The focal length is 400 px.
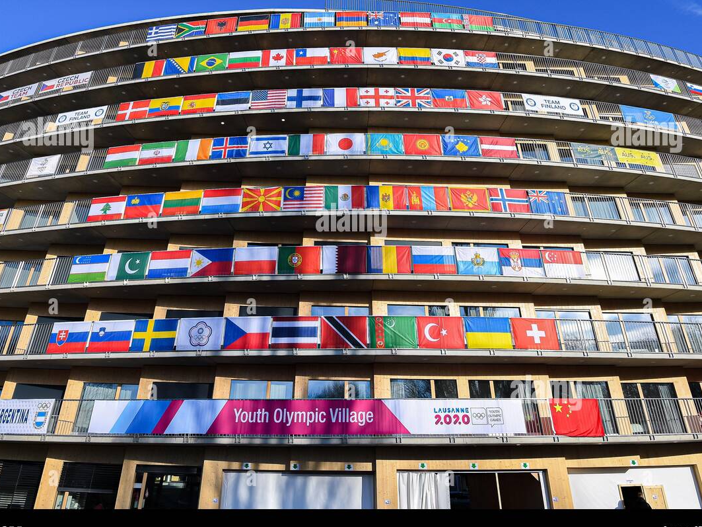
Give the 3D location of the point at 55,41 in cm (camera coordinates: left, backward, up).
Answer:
(2169, -2870, 1632)

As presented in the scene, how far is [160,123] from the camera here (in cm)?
2276

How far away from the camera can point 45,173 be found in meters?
22.7

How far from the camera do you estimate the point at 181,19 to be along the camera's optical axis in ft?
87.7

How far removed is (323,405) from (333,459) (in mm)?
2588

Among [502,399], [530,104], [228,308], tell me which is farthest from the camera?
[530,104]

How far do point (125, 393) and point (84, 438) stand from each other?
2562 millimetres

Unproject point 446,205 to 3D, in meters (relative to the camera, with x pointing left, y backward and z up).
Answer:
(-4.73, -19.65, 2.90)

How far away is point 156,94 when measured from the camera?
25.1 metres

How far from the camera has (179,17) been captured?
26.6m

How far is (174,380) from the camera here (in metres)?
18.4

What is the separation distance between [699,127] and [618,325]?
16.7 m

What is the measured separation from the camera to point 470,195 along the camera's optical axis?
65.3ft

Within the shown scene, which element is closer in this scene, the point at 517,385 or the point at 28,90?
the point at 517,385

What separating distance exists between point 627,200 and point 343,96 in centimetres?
1638

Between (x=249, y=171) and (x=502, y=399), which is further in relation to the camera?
(x=249, y=171)

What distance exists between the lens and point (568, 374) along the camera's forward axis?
60.7 feet

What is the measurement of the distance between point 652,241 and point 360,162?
16772mm

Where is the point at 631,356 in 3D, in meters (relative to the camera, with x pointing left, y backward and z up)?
(-12.34, -17.60, -4.09)

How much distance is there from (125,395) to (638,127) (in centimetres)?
3090

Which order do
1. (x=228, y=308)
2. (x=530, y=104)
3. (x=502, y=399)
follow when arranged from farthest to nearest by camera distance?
(x=530, y=104) > (x=228, y=308) > (x=502, y=399)

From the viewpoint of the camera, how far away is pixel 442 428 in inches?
611

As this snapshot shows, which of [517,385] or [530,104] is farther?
[530,104]
